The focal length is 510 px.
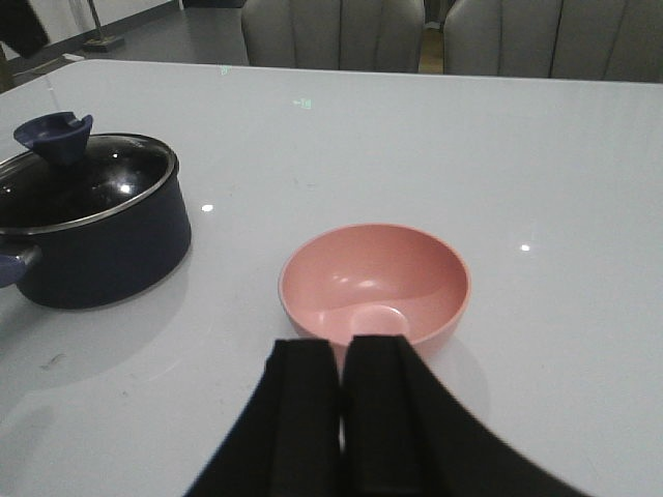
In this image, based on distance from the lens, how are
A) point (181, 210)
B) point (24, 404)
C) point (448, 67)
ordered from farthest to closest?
1. point (448, 67)
2. point (181, 210)
3. point (24, 404)

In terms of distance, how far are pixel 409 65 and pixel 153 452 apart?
1083 mm

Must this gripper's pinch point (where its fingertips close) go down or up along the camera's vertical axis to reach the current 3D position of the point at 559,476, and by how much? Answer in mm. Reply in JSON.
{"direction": "down", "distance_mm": 106}

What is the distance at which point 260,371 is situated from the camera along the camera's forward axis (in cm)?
37.2

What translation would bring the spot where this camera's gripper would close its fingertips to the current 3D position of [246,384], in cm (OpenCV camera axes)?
(-6.2, 7.3, 24.7)

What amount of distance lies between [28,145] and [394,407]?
41.5 centimetres

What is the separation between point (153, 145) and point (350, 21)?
97.2cm

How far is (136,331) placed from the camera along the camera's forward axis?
16.25 inches

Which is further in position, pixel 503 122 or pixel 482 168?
pixel 503 122

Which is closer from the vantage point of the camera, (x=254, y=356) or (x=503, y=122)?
(x=254, y=356)

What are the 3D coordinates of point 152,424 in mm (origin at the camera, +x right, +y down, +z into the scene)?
(-117, 125, 342)

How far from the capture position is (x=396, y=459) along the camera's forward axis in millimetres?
75

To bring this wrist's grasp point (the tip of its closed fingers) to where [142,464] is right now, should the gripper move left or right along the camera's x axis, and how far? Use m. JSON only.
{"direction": "left", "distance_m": 0.119}

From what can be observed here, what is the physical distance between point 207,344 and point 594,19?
1089mm

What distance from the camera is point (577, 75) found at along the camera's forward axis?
1.14m

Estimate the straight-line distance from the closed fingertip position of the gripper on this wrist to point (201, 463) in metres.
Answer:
0.24

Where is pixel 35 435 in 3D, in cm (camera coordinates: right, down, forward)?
(-19.4, 13.2, 34.1)

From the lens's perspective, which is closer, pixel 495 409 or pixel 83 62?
pixel 495 409

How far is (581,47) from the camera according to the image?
111.5 cm

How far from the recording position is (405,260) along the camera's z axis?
16.16 inches

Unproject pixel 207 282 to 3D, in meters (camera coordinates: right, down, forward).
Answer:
(-0.109, 0.041, 0.458)

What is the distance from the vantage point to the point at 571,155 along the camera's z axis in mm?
605

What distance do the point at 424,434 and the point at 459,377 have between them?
296mm

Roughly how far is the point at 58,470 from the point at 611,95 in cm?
79.4

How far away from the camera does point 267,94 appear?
844 mm

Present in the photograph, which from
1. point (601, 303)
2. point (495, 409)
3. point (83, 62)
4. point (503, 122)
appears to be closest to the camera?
point (495, 409)

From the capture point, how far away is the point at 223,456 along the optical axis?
0.246ft
